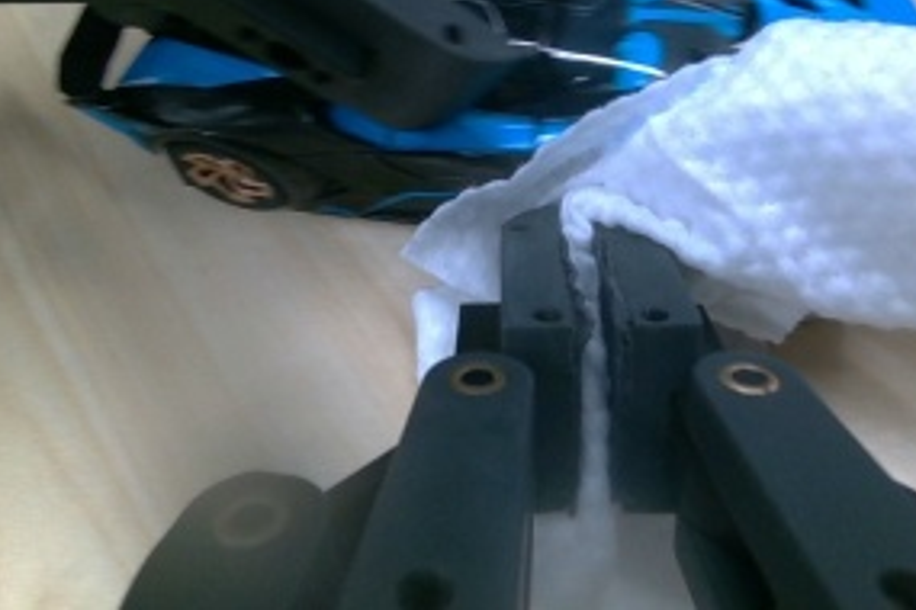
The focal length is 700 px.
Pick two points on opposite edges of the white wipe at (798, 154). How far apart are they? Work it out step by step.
Real size ≈ 3.1 cm
Endpoints: (787, 20), (812, 311)
Apparent size = √((812 - 787)² + (311 - 20)²) = 292 px
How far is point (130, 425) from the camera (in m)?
0.120
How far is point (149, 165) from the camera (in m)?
0.152
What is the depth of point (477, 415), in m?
0.061
